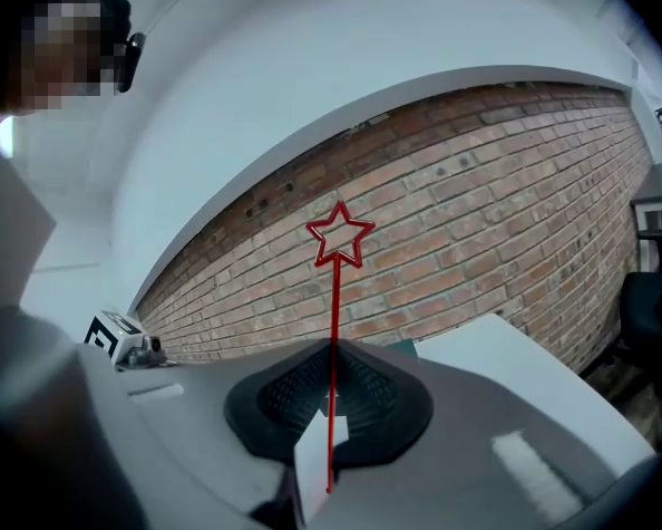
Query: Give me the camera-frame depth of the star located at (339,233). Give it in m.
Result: 0.506 meters from the camera.
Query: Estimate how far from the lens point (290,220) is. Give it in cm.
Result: Point (290,220) sits about 55.0 centimeters away.
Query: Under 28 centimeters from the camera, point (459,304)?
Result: No.
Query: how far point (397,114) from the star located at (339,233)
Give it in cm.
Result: I'd say 43.7 centimeters.
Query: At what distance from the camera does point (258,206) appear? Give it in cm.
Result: Looks like 58.4 centimeters.
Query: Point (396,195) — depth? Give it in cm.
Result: 44.3 centimeters, roughly.
